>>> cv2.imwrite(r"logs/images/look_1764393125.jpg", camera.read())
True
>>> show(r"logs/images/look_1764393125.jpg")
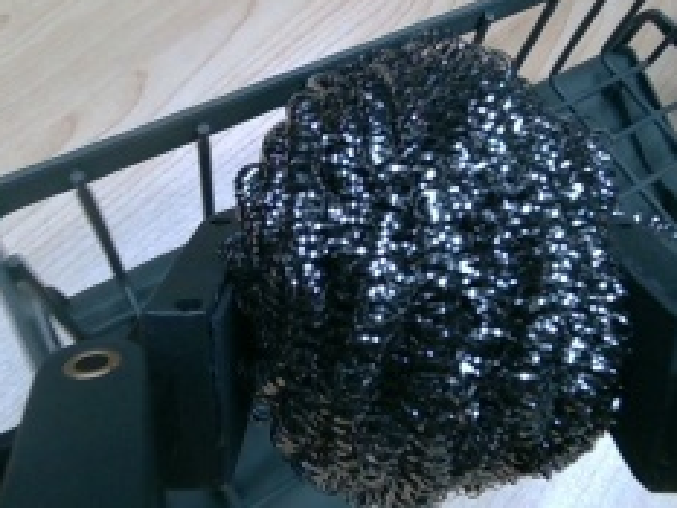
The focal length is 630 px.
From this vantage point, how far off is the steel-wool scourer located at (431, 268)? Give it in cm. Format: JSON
{"result_cm": 7.1}
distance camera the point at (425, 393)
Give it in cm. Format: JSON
{"result_cm": 7.3}
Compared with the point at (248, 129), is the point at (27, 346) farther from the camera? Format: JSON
{"result": false}
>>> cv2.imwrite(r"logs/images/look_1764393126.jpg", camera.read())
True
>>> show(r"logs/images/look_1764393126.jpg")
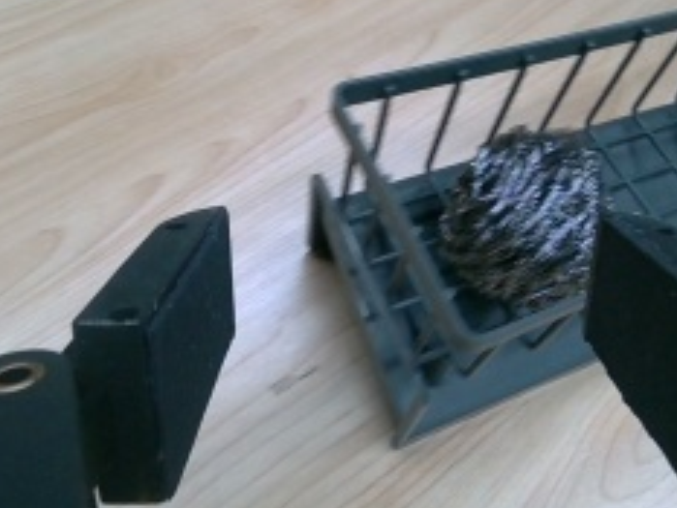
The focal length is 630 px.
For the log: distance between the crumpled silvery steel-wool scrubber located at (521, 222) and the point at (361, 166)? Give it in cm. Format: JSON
{"result_cm": 5.5}
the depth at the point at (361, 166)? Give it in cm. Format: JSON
{"result_cm": 18.5}
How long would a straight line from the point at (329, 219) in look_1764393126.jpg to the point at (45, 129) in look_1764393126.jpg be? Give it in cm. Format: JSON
{"result_cm": 15.2}
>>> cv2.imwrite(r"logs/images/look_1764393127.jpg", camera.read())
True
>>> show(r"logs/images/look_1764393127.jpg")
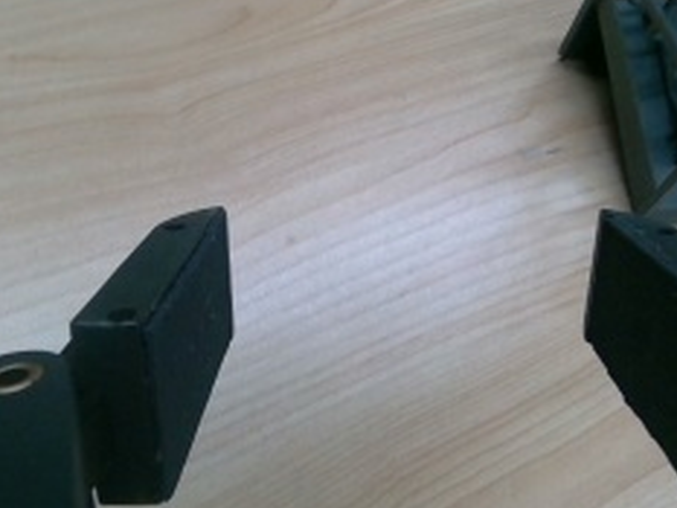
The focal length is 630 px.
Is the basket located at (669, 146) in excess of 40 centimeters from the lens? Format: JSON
{"result": false}
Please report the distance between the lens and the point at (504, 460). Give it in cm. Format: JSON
{"result_cm": 19.9}
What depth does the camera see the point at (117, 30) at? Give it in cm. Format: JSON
{"result_cm": 25.6}
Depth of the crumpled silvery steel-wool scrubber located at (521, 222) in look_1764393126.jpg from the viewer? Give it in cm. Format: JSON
{"result_cm": 19.9}
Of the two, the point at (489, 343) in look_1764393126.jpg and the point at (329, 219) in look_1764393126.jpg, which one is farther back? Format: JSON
{"result": "point at (329, 219) in look_1764393126.jpg"}
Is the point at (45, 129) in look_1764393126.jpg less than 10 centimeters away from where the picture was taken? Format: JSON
{"result": false}
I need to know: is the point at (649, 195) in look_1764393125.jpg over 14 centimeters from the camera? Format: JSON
{"result": true}
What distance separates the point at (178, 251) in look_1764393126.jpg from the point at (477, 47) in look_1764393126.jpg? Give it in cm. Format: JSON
{"result_cm": 31.7}
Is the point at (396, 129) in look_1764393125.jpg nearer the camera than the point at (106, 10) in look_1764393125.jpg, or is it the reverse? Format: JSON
{"result": "point at (396, 129) in look_1764393125.jpg"}
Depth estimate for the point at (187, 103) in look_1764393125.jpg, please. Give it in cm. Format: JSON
{"result_cm": 25.4}
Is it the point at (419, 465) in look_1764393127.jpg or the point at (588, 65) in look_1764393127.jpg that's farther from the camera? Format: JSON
{"result": "point at (588, 65) in look_1764393127.jpg"}
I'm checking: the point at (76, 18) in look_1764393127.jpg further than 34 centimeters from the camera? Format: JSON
{"result": false}
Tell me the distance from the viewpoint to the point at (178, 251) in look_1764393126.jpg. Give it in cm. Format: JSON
{"result_cm": 8.6}
